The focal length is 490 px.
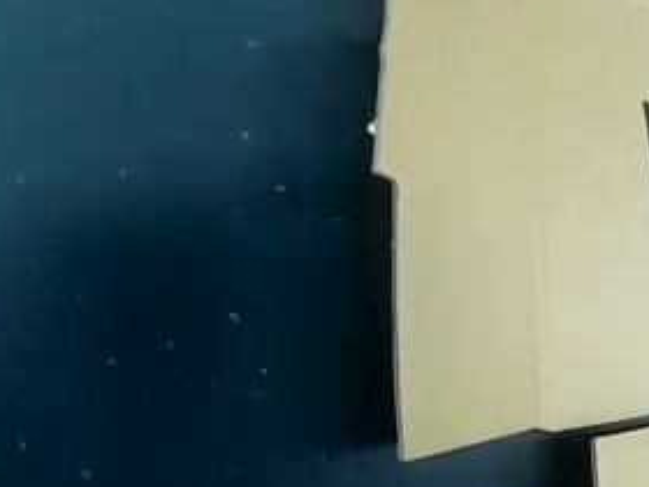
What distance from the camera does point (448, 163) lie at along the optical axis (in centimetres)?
9.0

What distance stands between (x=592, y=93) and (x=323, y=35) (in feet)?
0.23

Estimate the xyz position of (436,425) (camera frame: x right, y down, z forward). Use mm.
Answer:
(20, 33, 84)

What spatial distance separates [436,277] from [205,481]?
0.06 m

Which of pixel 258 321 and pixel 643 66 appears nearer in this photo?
pixel 258 321

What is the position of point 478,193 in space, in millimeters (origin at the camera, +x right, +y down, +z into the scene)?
(30, -10, 92)

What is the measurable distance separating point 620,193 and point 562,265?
1.15 inches

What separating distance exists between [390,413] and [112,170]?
0.08m

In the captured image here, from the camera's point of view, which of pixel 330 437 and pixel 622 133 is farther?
pixel 622 133

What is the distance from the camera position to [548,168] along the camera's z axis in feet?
0.34

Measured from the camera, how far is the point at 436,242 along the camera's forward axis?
8.6 centimetres

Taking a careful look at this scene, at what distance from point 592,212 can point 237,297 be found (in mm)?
82

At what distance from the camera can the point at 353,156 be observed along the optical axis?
102 mm

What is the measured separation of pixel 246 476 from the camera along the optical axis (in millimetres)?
85

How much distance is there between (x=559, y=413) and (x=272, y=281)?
6.6 cm

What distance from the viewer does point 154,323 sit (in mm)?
90

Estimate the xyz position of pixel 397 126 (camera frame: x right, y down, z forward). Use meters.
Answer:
(0.012, -0.020, 0.084)

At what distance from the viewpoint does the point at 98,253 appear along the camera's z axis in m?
0.09

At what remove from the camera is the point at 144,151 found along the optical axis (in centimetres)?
9.7

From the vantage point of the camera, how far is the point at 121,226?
0.307ft
